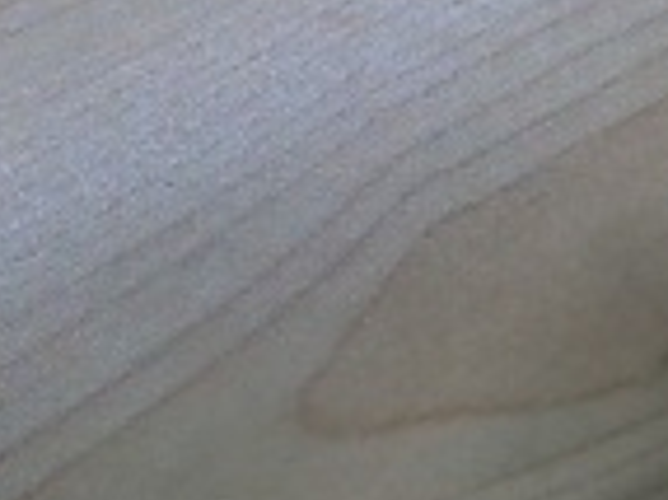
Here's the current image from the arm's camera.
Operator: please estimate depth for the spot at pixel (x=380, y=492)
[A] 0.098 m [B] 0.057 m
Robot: A
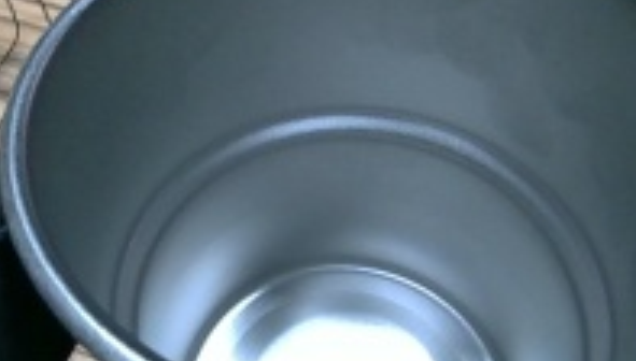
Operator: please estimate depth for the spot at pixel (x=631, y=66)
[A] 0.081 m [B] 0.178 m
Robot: A
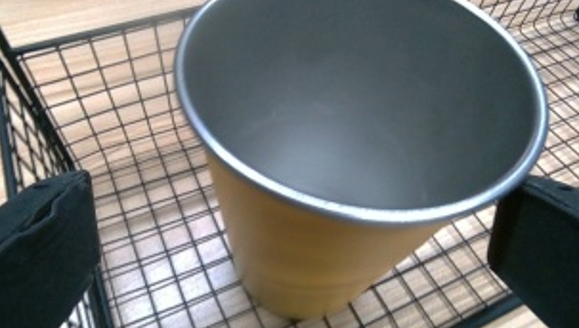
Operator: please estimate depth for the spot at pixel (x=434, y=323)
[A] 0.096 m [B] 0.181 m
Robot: B
